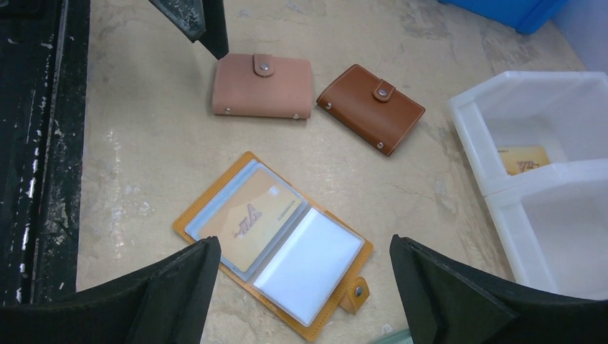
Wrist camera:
<question>to avoid bumping into the gold card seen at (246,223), should the gripper go left or right?</question>
<answer>right</answer>
<question>Could you work out how the gold card seen at (246,223) must move to reach the card holder seen at (315,225), in terms of the camera's left/right, up/down and forward/back?</question>
<answer>right: 2.5 inches, down: 0.1 inches, forward: 0.5 inches</answer>
